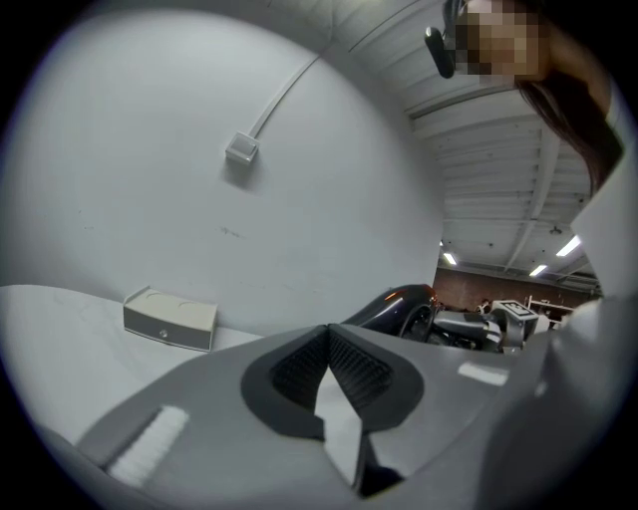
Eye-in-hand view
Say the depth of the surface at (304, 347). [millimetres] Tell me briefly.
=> Estimated at 79 mm.
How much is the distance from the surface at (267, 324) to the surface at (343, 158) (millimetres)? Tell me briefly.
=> About 783 mm apart.
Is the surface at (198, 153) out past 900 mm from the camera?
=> Nope
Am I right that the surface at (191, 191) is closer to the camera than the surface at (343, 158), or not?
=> Yep
